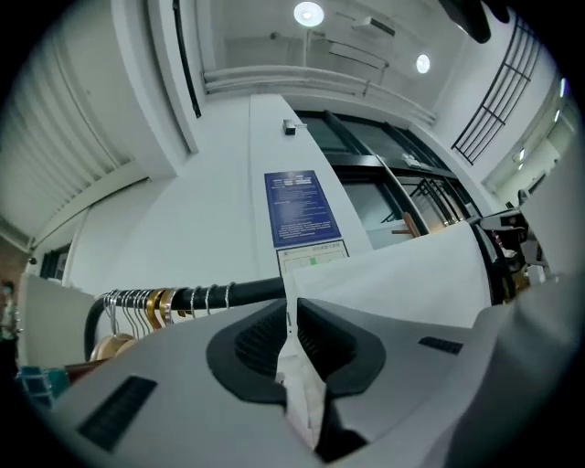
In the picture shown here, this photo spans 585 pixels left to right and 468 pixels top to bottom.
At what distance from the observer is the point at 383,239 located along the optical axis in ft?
3.43

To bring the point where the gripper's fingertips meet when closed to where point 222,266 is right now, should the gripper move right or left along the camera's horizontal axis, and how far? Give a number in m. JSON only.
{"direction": "left", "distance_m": 0.281}

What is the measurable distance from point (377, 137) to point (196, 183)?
10.982 ft

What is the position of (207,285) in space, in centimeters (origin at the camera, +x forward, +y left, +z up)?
(47.1, 32.2, -21.3)

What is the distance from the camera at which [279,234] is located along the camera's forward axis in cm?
58.6

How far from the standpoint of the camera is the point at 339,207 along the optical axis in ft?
2.24

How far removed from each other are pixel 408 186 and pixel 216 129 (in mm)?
2329

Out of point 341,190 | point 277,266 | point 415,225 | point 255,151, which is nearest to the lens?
point 277,266

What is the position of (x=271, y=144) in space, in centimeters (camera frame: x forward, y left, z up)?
(92.8, 14.1, 64.2)

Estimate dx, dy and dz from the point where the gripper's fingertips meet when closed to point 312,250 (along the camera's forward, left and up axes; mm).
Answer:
(450, -79, -28)

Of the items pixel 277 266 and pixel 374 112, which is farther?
pixel 374 112

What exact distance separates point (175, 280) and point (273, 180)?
2.248ft

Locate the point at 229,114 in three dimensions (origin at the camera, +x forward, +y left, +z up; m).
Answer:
(1.298, 0.736, 1.407)

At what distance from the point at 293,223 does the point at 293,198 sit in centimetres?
14.4

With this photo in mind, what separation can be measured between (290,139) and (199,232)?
94.1 cm

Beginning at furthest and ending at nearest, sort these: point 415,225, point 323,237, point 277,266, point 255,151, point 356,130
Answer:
point 356,130 → point 415,225 → point 255,151 → point 323,237 → point 277,266

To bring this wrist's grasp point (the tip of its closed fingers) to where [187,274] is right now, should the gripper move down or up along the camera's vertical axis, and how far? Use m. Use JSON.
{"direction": "down", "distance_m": 0.129}

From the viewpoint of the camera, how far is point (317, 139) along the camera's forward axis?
75.91 inches

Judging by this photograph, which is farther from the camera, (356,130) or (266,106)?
(356,130)

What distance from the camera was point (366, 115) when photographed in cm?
241.8

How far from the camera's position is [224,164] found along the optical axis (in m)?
0.81

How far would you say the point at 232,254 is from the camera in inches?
21.12

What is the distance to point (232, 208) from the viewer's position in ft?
2.11

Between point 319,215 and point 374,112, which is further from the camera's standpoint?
point 374,112

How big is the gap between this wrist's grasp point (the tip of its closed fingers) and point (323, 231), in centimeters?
51.5

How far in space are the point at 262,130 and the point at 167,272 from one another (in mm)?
1254

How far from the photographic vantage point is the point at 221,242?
1.832 feet
